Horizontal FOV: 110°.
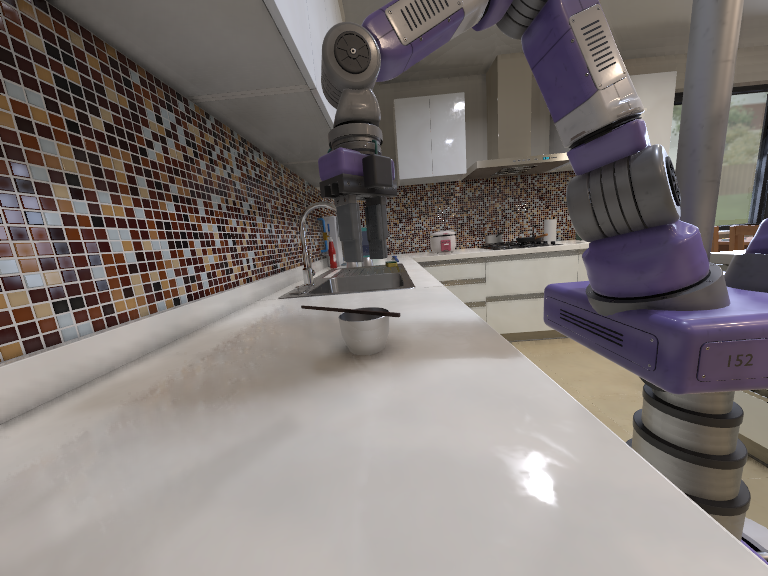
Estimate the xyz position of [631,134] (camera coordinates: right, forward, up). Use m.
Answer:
(0.325, 0.357, 0.202)

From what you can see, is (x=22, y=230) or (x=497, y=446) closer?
(x=497, y=446)

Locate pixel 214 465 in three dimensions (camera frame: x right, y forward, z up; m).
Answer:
(-0.150, 0.241, -0.157)

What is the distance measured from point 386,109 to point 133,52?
2.60 metres

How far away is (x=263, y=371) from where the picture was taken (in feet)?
1.37

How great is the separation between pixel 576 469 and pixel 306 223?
1.72 m

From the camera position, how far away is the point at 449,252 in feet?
8.56

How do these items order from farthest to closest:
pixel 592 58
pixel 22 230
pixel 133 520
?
pixel 22 230 → pixel 592 58 → pixel 133 520

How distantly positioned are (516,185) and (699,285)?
9.400 ft

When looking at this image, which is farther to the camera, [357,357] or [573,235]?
[573,235]

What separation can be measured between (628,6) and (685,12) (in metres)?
0.54

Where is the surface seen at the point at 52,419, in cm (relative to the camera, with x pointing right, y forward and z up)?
(-40.9, 33.5, -16.2)

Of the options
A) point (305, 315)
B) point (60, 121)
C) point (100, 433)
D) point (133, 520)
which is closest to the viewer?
point (133, 520)

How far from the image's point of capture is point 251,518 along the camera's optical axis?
19.1cm

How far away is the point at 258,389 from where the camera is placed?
36.5 centimetres

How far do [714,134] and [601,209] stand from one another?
244 mm

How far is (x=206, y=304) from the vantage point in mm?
714

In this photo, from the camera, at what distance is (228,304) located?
80.9cm

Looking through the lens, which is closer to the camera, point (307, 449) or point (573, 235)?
point (307, 449)

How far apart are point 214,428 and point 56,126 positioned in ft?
1.77

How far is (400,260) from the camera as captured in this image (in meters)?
2.18

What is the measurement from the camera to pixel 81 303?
44.1 centimetres

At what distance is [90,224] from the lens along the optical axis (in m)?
0.46
